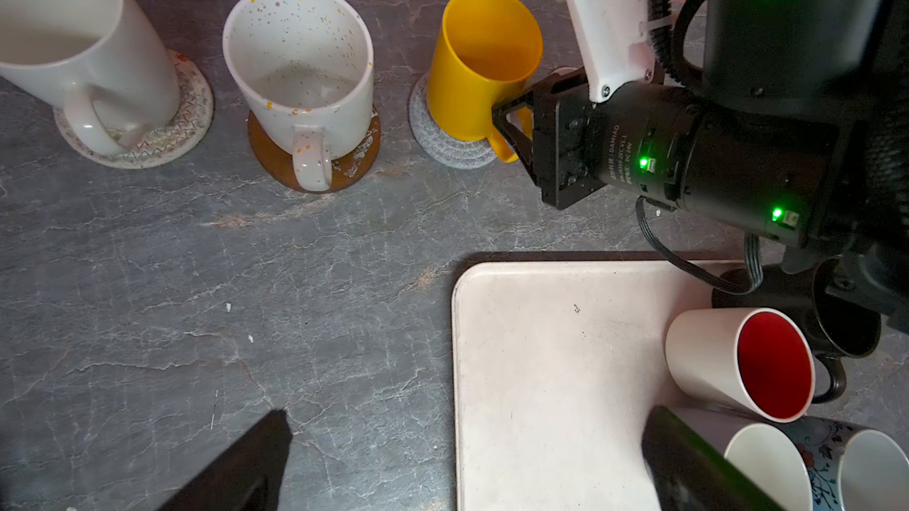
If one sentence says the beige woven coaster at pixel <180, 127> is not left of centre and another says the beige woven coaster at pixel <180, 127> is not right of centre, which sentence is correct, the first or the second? The second.
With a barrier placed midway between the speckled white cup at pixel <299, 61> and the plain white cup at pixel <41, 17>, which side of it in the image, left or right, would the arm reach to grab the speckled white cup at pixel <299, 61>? Right.
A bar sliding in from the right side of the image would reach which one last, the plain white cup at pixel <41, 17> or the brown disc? The plain white cup.
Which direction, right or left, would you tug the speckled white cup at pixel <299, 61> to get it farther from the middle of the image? Left.
